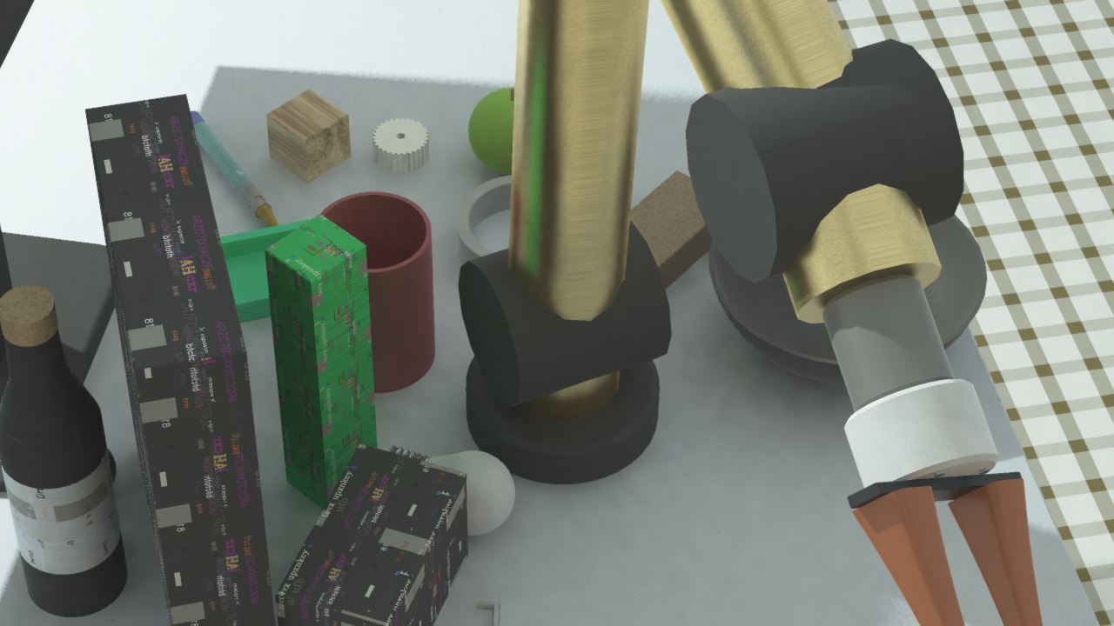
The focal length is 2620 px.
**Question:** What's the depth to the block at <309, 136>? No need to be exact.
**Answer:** 1.8 m

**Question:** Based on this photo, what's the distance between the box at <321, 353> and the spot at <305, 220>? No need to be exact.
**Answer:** 0.3 m

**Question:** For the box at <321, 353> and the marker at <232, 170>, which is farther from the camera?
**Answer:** the marker

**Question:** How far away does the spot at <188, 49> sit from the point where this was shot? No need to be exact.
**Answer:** 1.9 m

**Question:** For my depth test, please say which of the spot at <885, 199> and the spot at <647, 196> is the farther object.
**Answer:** the spot at <647, 196>

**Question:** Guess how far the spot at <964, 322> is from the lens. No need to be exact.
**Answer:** 1.6 m

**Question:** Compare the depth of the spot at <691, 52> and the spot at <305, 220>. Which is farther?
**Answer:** the spot at <305, 220>

